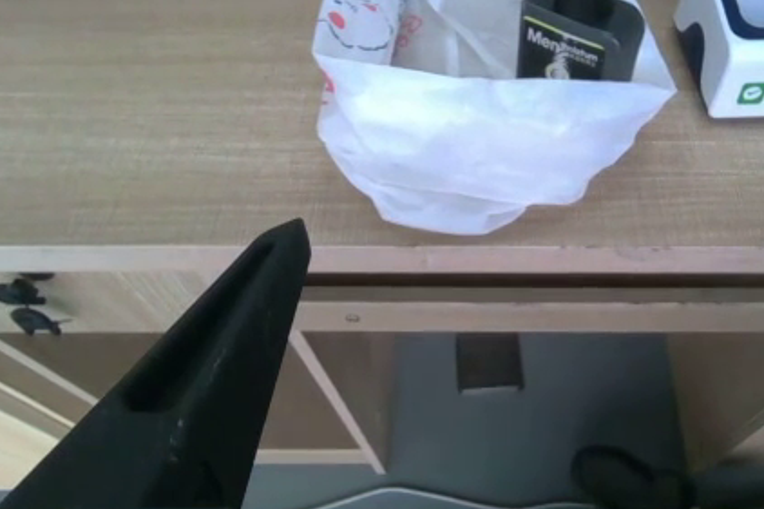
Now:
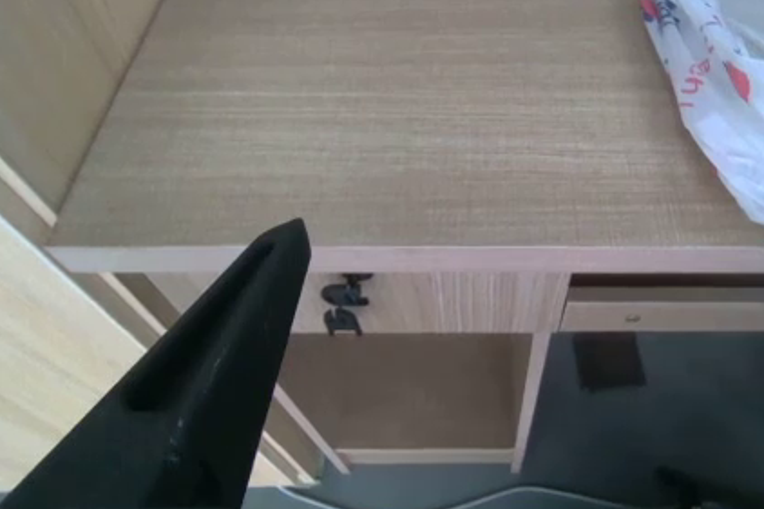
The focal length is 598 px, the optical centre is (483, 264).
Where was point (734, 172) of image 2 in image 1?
[349, 170]
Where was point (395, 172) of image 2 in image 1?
[55, 173]
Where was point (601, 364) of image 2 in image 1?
[479, 367]
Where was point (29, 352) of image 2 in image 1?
out of view
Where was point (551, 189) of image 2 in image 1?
[203, 188]
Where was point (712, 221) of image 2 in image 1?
[353, 220]
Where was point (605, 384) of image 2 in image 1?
[481, 384]
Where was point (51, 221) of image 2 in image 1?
out of view
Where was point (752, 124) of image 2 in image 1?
[348, 122]
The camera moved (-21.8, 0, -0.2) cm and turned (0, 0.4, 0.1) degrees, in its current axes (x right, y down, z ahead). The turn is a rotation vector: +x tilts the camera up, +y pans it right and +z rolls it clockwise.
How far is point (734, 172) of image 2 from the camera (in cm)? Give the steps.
Match in image 1: (349, 170)
Lens distortion: small
Without the rotation = (349, 170) rotated by (0, -0.4, -0.1) degrees = (344, 170)
Shift in x = 344 − 734 = -390 px
Pixels from centre = 344 − 483 = -139 px
Depth = (focal length × move right − pixels from centre × move ahead) ÷ shift = (598 × (-21.8) − (-139) × (-0.2)) ÷ (-390) = (-13036.4 − 27.8) ÷ (-390) = -13064.2 ÷ (-390) = 33.5 cm
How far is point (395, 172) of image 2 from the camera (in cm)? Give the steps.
Match in image 1: (55, 173)
Lens distortion: small
Without the rotation = (55, 173) rotated by (0, -0.4, -0.1) degrees = (48, 173)
Shift in x = 48 − 395 = -347 px
Pixels from centre = 48 − 483 = -435 px
Depth = (focal length × move right − pixels from centre × move ahead) ÷ shift = (598 × (-21.8) − (-435) × (-0.2)) ÷ (-347) = (-13036.4 − 87) ÷ (-347) = -13123.4 ÷ (-347) = 37.8 cm
